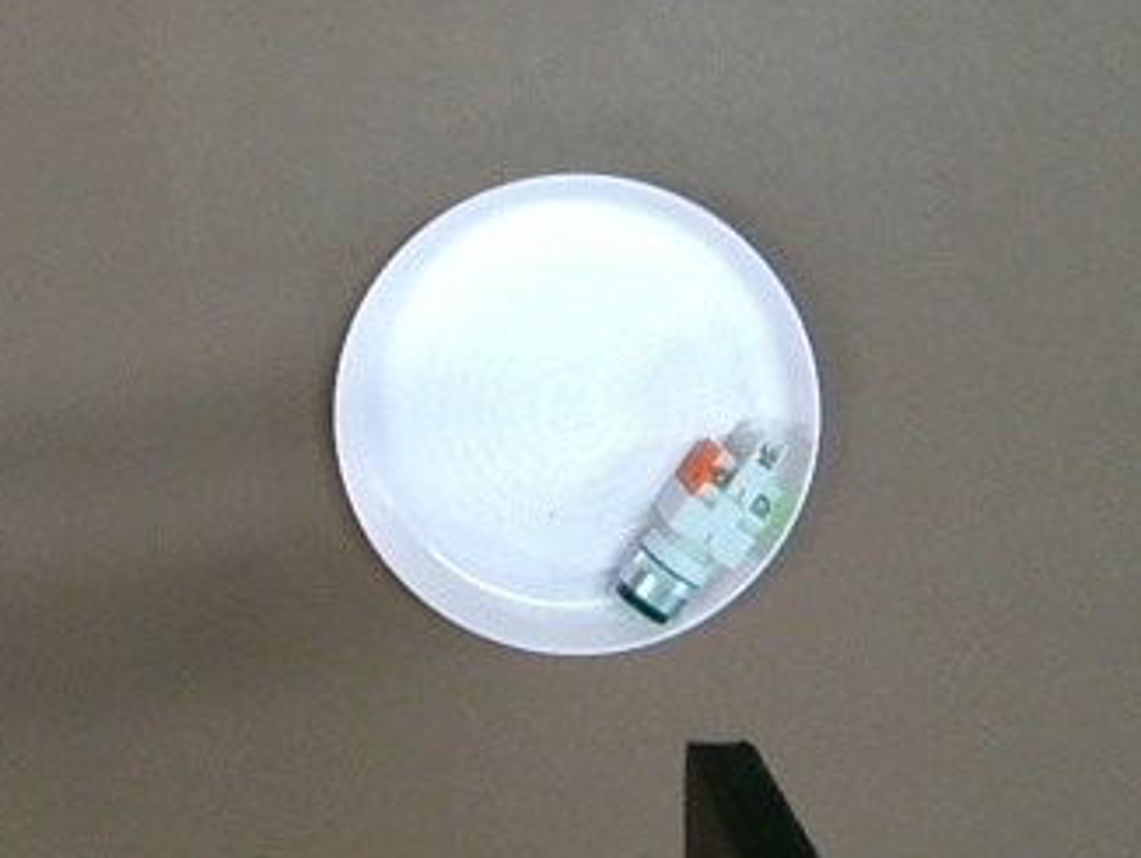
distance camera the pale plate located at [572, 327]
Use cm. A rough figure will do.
53

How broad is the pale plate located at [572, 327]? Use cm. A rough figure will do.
19

